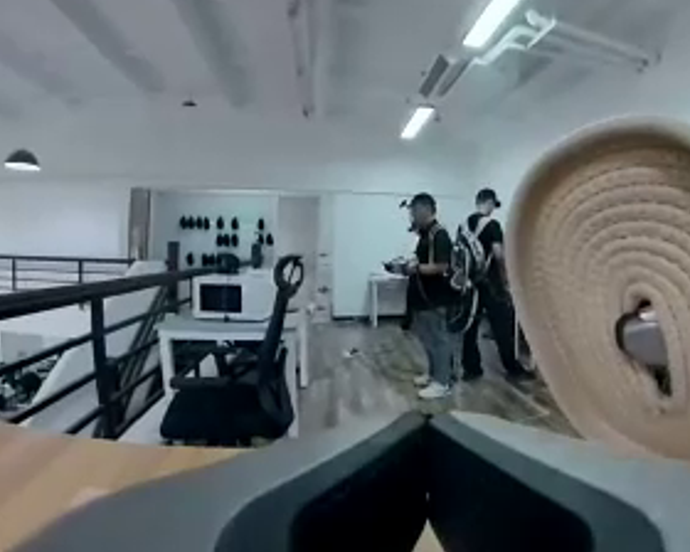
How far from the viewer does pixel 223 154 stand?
5778 mm

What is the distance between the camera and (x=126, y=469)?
0.679 meters

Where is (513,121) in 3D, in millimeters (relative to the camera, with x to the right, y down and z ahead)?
(2343, -2178, 4586)

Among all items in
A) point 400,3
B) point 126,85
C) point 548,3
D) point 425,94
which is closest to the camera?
point 548,3

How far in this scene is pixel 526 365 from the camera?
3.335 meters

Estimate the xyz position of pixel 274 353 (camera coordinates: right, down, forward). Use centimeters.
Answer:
(-32.6, 35.8, 173.3)

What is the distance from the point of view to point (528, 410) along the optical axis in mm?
2470

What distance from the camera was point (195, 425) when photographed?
5.063 ft

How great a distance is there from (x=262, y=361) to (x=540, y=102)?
4354 mm

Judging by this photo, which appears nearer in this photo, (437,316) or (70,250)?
(437,316)

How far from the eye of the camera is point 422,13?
2919 mm

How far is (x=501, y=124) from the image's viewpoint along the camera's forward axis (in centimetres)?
490.4

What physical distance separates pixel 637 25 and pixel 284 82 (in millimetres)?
4404

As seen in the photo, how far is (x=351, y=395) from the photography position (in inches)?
120.89

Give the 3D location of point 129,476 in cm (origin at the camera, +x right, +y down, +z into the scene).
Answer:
(-42.3, 38.8, 65.6)

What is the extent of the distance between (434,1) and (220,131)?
4089mm

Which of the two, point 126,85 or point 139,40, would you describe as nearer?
point 139,40

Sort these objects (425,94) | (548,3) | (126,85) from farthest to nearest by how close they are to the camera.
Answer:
(126,85), (425,94), (548,3)

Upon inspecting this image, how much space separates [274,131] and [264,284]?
4.246 meters

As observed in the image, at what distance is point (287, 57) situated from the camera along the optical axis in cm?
421.8

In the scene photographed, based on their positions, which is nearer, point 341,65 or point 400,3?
point 400,3

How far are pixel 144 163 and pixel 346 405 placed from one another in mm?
5245

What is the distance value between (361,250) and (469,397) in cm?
342.5
